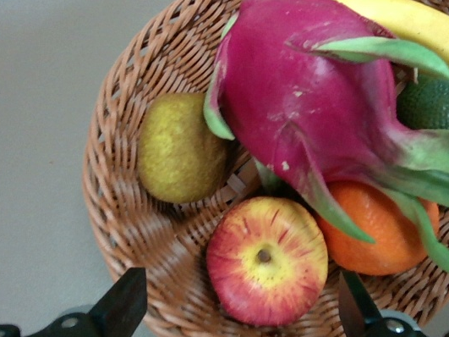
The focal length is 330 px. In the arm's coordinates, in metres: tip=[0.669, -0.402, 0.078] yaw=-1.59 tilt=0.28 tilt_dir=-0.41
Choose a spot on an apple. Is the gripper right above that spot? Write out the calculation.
Apple: pixel (267, 261)
Going straight down, the gripper lands at: (242, 287)
Offset right in the image ≈ 0.014 m
Offset up in the image ≈ 0.013 m
Image right, in the arm's axes = (cos(yaw), sin(yaw)) = (cos(-1.59), sin(-1.59)) = (-0.019, -1.000)
Image up, in the arm's axes = (-sin(yaw), cos(yaw)) = (1.000, -0.019)
Move = offset right × image right + offset up × image up = 0.014 × (-0.019, -1.000) + 0.013 × (1.000, -0.019) = (0.013, -0.014) m
Target = tip + move = (0.669, -0.402) + (0.013, -0.014) = (0.682, -0.416) m
Distance to move = √(0.013² + (-0.014)²) = 0.019 m
Lined up (within 0.02 m)? 0.019 < 0.02, so yes
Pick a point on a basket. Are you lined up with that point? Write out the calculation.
Basket: pixel (153, 234)
Going straight down, the gripper lands at: (242, 287)
Offset right in the image ≈ -0.053 m
Offset up in the image ≈ 0.027 m
Image right, in the arm's axes = (cos(yaw), sin(yaw)) = (cos(-1.59), sin(-1.59)) = (-0.019, -1.000)
Image up, in the arm's axes = (-sin(yaw), cos(yaw)) = (1.000, -0.019)
Move = offset right × image right + offset up × image up = -0.053 × (-0.019, -1.000) + 0.027 × (1.000, -0.019) = (0.028, 0.052) m
Target = tip + move = (0.669, -0.402) + (0.028, 0.052) = (0.697, -0.350) m
Distance to move = √(0.028² + 0.052²) = 0.059 m
Lined up (within 0.02 m)? 0.059 ≥ 0.02, so no
